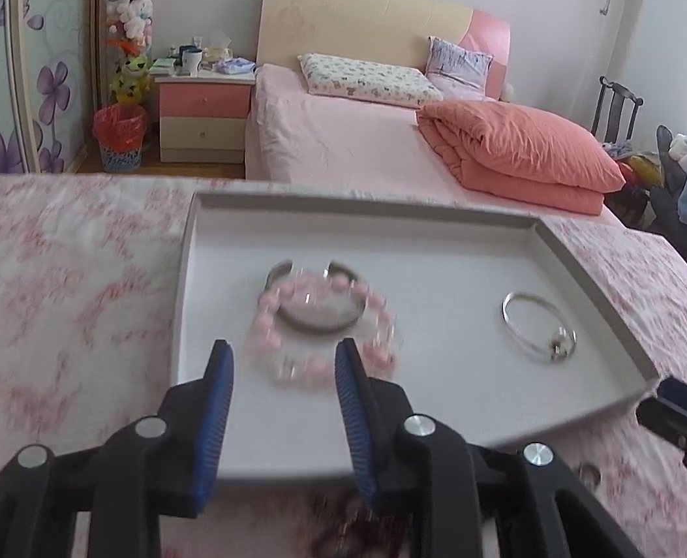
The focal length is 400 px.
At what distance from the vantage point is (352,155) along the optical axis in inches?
48.03

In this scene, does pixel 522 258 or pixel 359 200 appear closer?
pixel 359 200

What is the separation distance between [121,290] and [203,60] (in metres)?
1.878

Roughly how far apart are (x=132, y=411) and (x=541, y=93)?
3026mm

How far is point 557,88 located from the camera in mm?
2391

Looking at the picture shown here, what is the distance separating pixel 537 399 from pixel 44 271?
353 millimetres

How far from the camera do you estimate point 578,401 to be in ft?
0.809

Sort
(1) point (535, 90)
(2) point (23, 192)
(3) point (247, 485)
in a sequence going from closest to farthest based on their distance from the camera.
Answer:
(3) point (247, 485) → (2) point (23, 192) → (1) point (535, 90)

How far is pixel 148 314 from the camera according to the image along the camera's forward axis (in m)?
0.225

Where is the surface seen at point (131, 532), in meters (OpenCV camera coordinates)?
(-0.031, 0.040, 0.046)

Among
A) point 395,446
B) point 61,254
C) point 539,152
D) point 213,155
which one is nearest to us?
point 395,446

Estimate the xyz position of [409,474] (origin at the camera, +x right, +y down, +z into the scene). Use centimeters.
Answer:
(1.4, 3.8, 7.0)

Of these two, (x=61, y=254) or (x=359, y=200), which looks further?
(x=359, y=200)

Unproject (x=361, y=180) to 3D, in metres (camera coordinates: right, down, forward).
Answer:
(0.053, -0.277, 1.115)

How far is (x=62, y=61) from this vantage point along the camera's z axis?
4.073ft

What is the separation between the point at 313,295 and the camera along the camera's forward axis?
0.254 m

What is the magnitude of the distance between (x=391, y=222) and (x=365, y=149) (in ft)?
3.329

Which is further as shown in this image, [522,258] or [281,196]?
[522,258]

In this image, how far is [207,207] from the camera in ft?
0.933

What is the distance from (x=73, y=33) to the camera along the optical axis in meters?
1.269

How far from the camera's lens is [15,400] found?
154mm

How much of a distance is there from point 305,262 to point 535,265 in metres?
0.232

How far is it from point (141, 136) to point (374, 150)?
1133 mm
